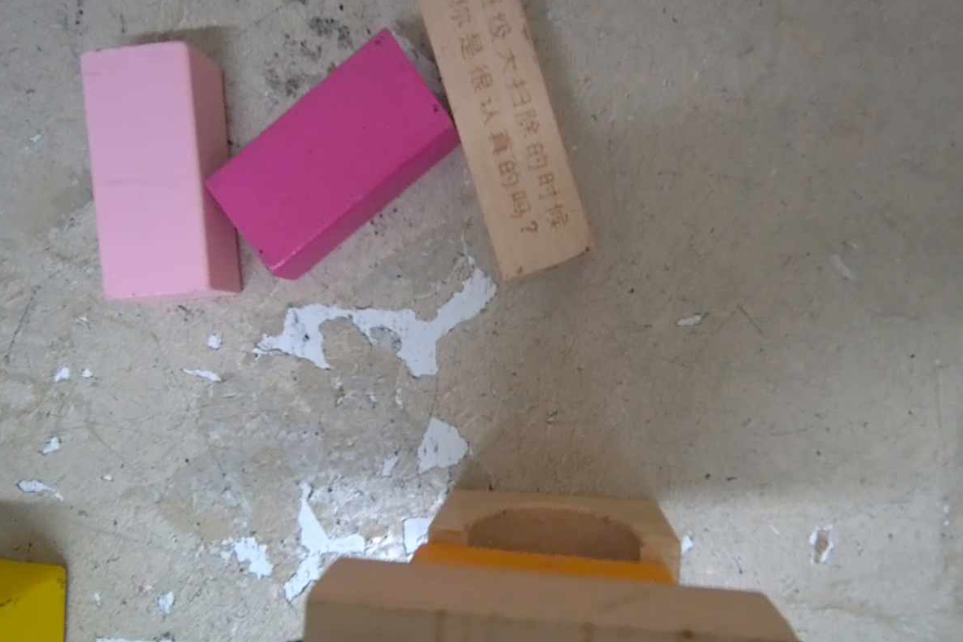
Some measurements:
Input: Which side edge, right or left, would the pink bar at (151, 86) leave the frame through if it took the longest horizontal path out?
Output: right
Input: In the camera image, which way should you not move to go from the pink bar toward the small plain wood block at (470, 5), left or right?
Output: left
